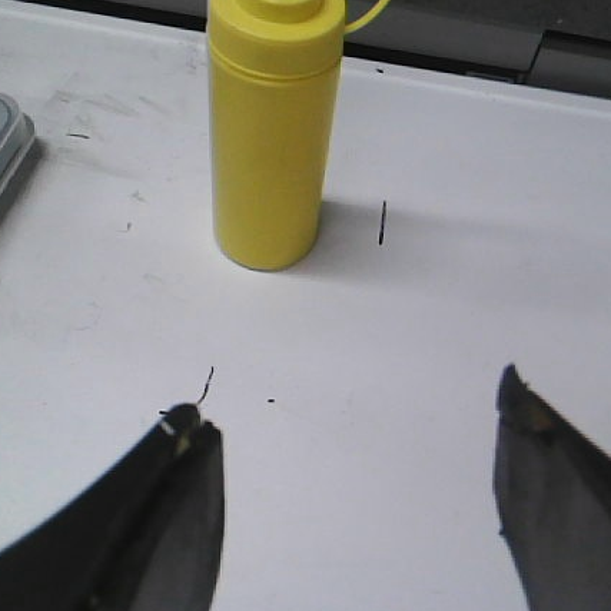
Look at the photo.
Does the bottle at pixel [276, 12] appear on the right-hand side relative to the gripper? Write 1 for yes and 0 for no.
0
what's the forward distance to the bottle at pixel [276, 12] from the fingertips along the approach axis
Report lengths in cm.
20.9 cm
